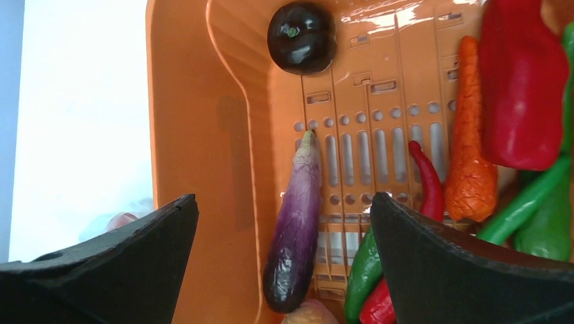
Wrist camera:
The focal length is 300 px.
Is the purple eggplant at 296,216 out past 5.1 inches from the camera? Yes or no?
yes
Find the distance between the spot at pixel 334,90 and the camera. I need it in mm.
about 293 millimetres
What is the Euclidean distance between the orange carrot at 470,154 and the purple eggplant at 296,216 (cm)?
about 14.5 centimetres
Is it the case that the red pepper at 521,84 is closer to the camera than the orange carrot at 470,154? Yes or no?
yes
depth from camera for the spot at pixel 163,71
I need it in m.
about 0.203 metres
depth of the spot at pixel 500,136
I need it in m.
about 0.196 metres
